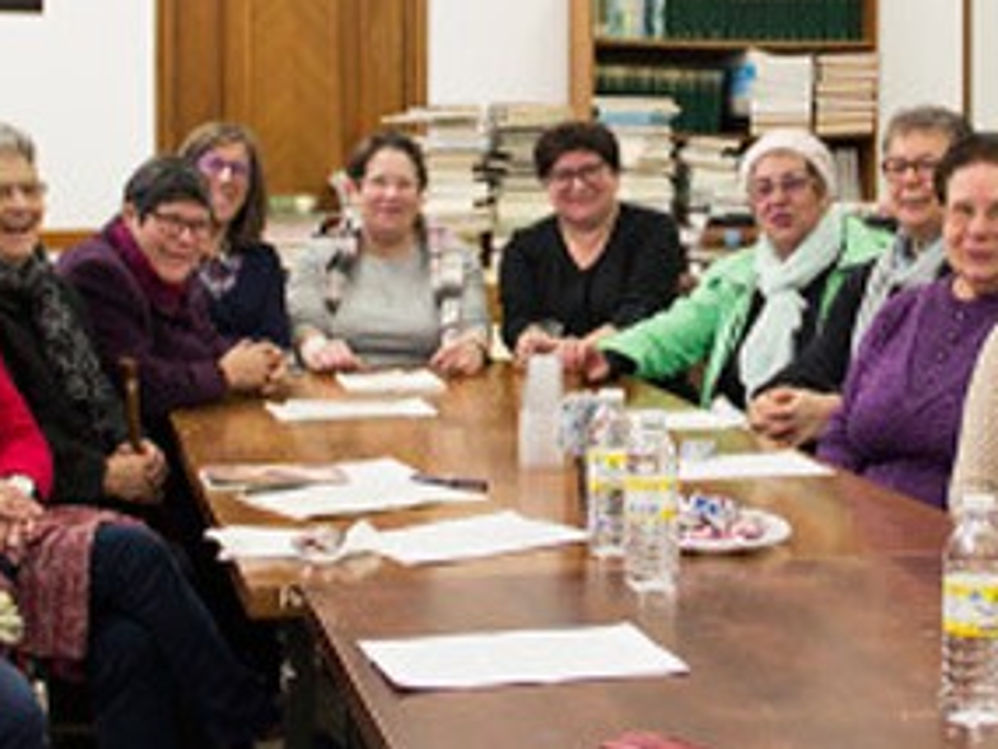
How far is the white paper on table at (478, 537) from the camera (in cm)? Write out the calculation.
Endpoints: (376, 552), (569, 526)
Real size ≈ 27.2 cm
Size in the image = sqrt((569 - 376)^2 + (552 - 526)^2) = 195 px
Focal length ≈ 2300 px
Distance = focal length * real size / size in the image = 2300 * 27.2 / 195 = 320.8 cm
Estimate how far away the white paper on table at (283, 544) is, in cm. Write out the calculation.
Endpoints: (216, 547), (380, 540)
Real size ≈ 22.4 cm
Size in the image = sqrt((380 - 216)^2 + (547 - 540)^2) = 164 px
Distance = focal length * real size / size in the image = 2300 * 22.4 / 164 = 314.1 cm
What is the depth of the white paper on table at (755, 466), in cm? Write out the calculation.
Endpoints: (678, 474), (830, 468)
Real size ≈ 25.9 cm
Size in the image = sqrt((830 - 678)^2 + (474 - 468)^2) = 152 px
Distance = focal length * real size / size in the image = 2300 * 25.9 / 152 = 391.9 cm
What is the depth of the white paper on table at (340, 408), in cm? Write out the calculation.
Endpoints: (265, 411), (436, 408)
Real size ≈ 35.4 cm
Size in the image = sqrt((436 - 265)^2 + (411 - 408)^2) = 171 px
Distance = focal length * real size / size in the image = 2300 * 35.4 / 171 = 476.1 cm
